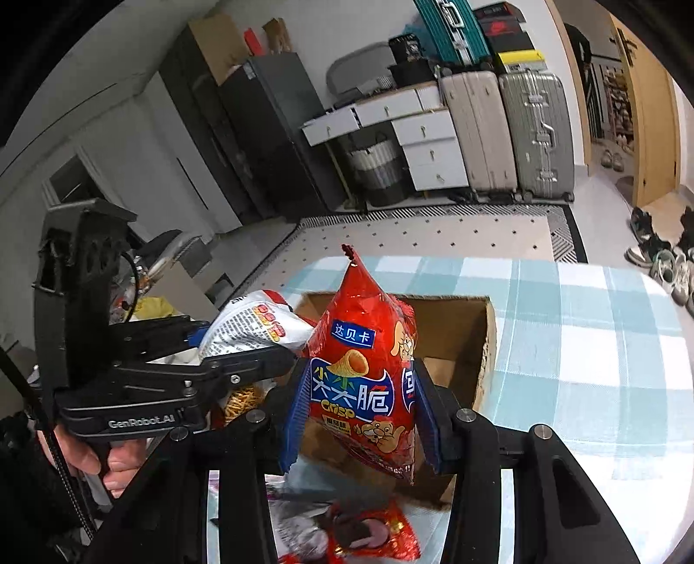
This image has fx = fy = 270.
depth of point column 496, row 117
I need it in meters.
roughly 1.08 m
Which is farther away in this picture, point column 461, row 167 or point column 198, row 195?
point column 198, row 195
What's the camera depth reading for point column 346, row 214 in meters?
roughly 2.12 m
When you look at this picture and think about how far things are from the camera, which would you say is nearer, point column 476, row 418 or point column 296, row 136?
point column 476, row 418
does point column 332, row 368 exceed 0.2 m in distance from the camera
(Y/N)
N
Find the distance between point column 346, row 214 and point column 496, row 117. I need it in meters.
roughly 1.40 m
distance point column 332, row 368 and point column 198, row 195
I need it in meters.
roughly 3.75 m
